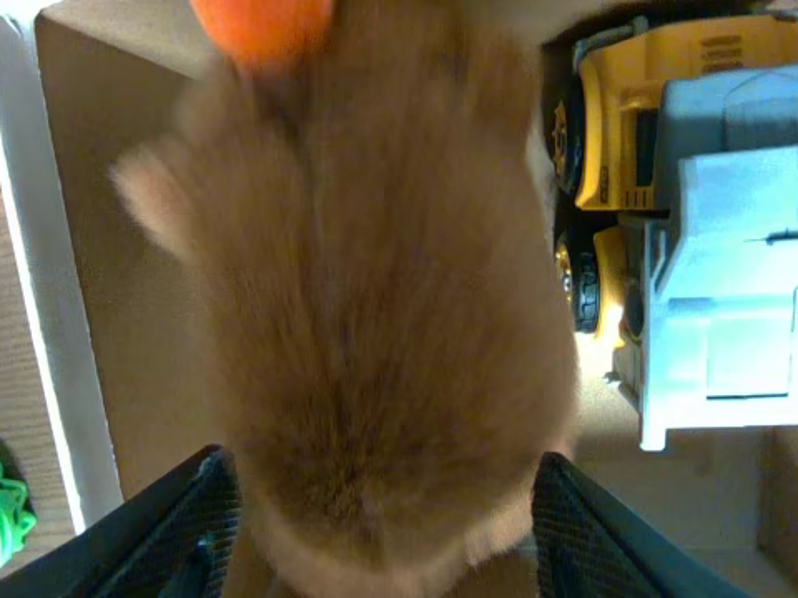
The straight-line distance between the gripper tips and the toy car at (737, 233) is 8.4 cm.
